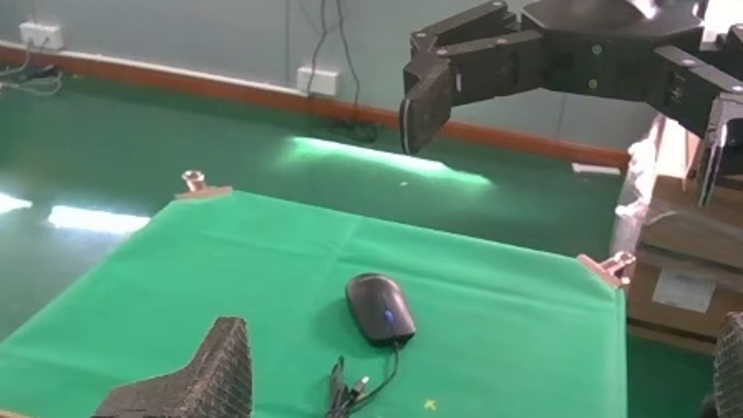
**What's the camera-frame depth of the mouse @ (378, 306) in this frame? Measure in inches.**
The distance between the lens and the mouse @ (378, 306) is 29.7in.

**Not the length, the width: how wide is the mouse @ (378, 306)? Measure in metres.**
To fit around the mouse @ (378, 306), the fingers should spread 0.058m.

